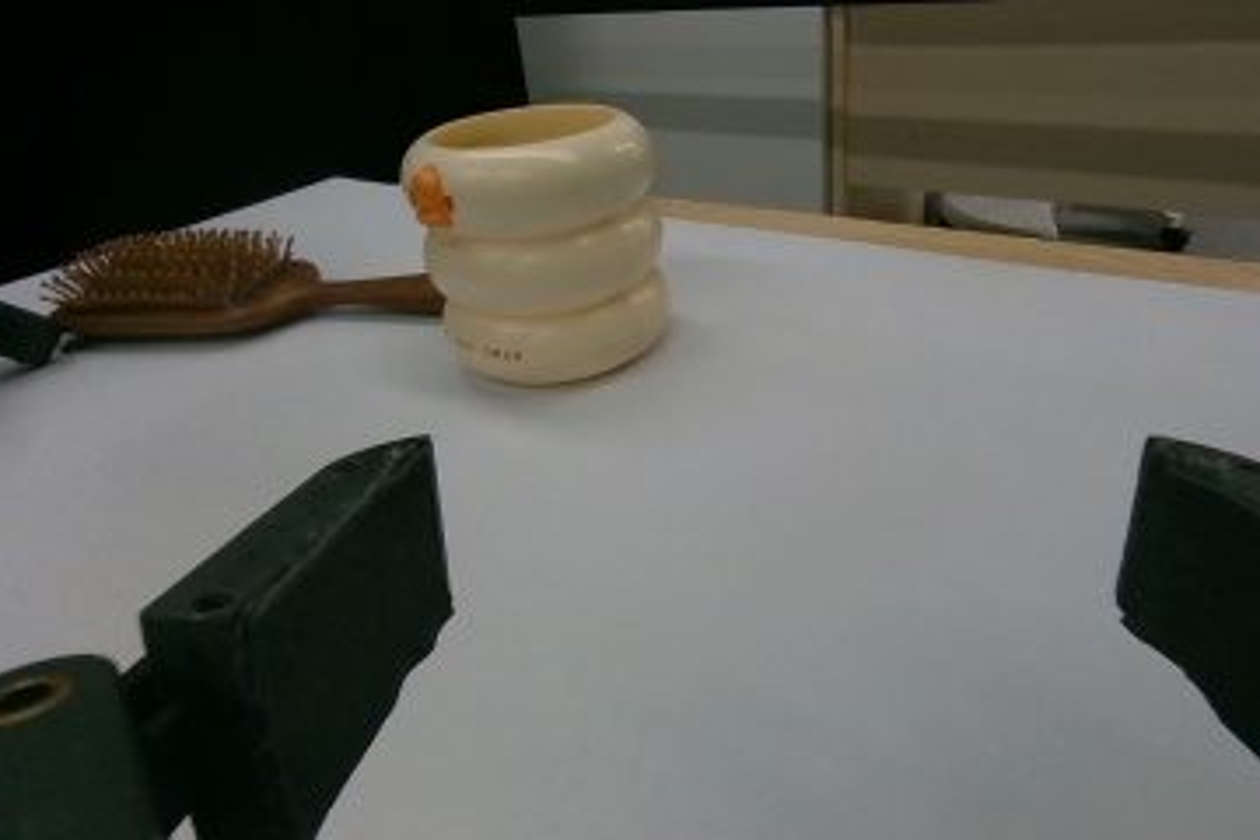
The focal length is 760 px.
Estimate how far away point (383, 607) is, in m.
0.08
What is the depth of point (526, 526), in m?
0.25
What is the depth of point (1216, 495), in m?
0.08
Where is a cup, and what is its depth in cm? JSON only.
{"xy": [526, 180], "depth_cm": 27.8}
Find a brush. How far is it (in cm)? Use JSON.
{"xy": [204, 281], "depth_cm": 39.8}
